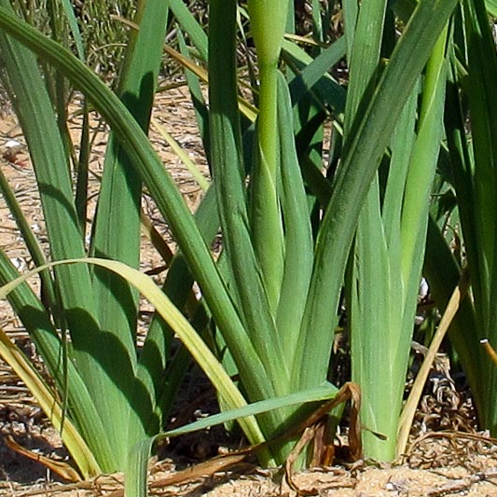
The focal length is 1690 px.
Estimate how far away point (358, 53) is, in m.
0.76
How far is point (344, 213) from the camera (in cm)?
73.4
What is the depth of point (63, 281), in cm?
77.9
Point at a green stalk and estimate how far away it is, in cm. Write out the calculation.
Location: (268, 187)
Endpoints: (266, 61), (273, 314)
Size in the image = √((273 − 266)² + (314 − 61)²) = 253 px
Physical size ≈ 11.3 cm
Distance = focal length × physical size / size in the image = 1690 × 11.3 / 253 = 75.5 cm
